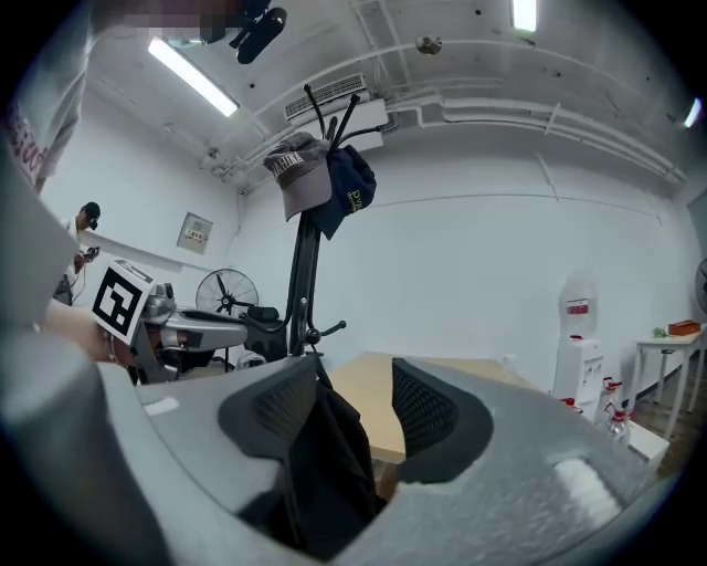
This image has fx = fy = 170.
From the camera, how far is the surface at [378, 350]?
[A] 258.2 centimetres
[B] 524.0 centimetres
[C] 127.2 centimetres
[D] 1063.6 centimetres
[C]
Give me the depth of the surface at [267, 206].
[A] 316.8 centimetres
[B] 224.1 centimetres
[B]
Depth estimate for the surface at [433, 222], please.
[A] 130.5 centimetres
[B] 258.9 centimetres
[A]
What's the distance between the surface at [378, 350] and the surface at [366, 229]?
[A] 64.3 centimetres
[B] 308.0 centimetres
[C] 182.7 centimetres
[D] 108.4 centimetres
[D]
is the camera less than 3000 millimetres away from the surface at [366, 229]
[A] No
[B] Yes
[B]
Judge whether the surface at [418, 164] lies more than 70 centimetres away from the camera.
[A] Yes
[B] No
[A]
